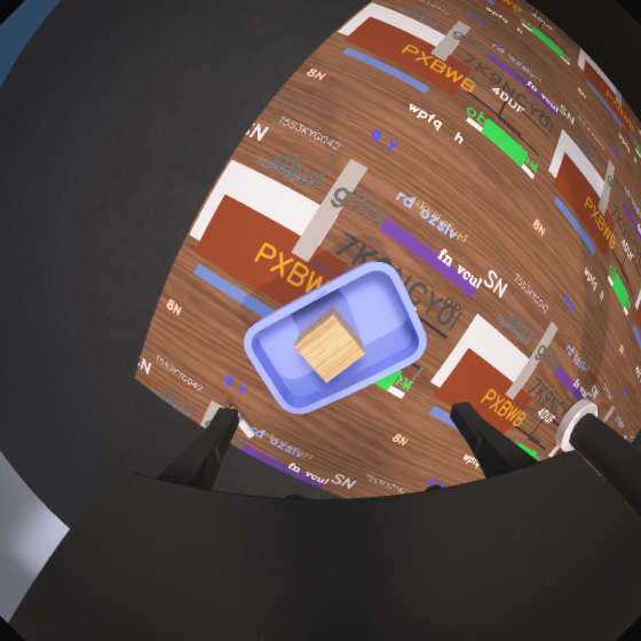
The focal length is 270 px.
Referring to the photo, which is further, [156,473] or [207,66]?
[156,473]

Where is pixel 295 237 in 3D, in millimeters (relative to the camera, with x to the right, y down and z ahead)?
(-23, -78, 246)

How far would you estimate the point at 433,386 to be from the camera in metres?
0.272

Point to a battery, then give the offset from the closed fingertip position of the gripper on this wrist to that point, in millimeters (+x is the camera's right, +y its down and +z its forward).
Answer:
(243, 424), offset (-99, 75, 172)

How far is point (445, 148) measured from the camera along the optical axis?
0.709 ft

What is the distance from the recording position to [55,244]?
0.898 meters

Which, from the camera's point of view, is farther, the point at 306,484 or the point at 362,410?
the point at 306,484

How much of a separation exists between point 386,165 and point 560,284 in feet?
0.827

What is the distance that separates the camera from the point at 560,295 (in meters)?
0.240

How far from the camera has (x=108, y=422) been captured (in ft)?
3.624

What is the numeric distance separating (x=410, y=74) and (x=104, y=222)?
1.250 m

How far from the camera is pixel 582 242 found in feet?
0.728

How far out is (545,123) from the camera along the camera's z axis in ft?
0.627

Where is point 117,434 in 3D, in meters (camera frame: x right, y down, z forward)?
(-1.129, 0.633, 1.116)

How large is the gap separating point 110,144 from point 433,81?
4.413ft

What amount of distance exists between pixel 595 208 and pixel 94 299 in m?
1.604

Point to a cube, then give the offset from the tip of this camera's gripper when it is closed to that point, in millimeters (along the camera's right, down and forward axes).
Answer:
(330, 345), offset (-4, -22, 108)

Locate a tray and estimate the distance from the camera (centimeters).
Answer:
(364,316), 25.6 centimeters

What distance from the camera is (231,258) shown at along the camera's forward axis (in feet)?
0.829
